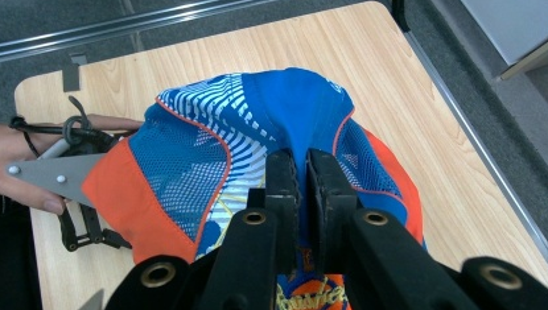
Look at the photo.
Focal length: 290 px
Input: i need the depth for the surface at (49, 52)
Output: approx. 1108 mm
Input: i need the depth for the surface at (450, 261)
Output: approx. 371 mm
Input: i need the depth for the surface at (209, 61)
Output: approx. 434 mm
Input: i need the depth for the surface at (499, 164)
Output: approx. 1139 mm
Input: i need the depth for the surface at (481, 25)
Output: approx. 1269 mm
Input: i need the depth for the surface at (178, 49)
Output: approx. 436 mm
